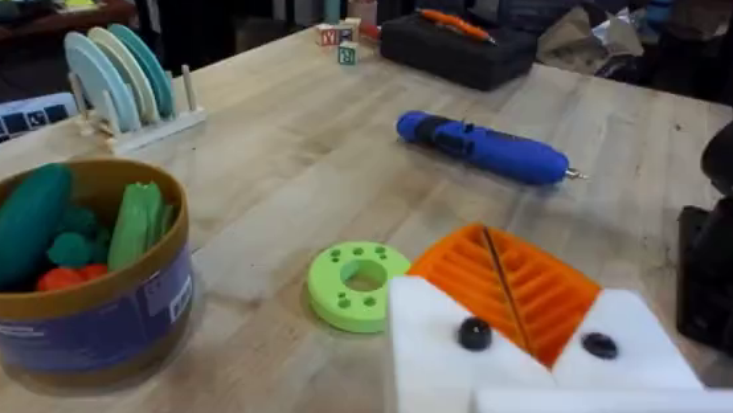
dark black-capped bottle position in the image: Dark black-capped bottle not found
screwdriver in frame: True
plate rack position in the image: x=158, y=131
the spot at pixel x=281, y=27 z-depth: 220.4 cm
